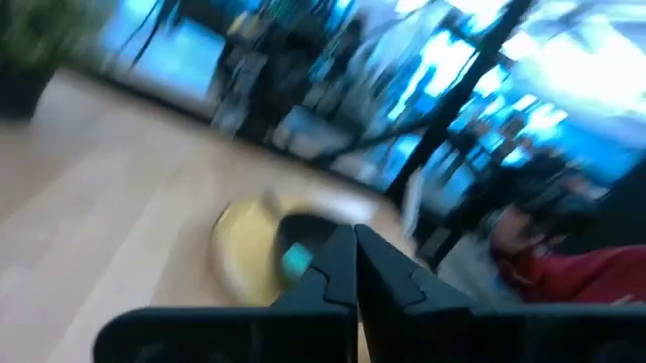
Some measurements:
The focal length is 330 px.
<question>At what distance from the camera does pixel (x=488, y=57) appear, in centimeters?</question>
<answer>About 65.4 cm</answer>
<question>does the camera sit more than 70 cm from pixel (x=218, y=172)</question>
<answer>No</answer>
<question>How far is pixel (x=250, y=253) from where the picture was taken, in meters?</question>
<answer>About 0.395 m</answer>
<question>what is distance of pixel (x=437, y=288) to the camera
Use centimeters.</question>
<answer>About 6.4 cm</answer>
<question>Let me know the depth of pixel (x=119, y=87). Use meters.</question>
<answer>About 0.599 m</answer>
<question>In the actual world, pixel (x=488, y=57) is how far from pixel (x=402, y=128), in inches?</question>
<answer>About 8.5 in</answer>
